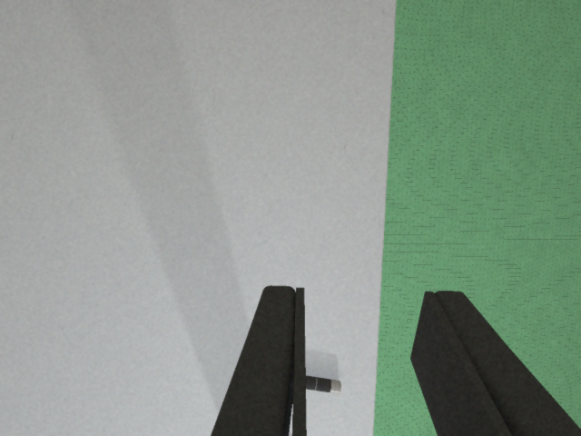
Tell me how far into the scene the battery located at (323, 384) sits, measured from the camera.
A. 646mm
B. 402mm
B
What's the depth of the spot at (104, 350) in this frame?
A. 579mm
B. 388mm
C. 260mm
B
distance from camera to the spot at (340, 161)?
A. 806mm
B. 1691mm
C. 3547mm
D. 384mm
D
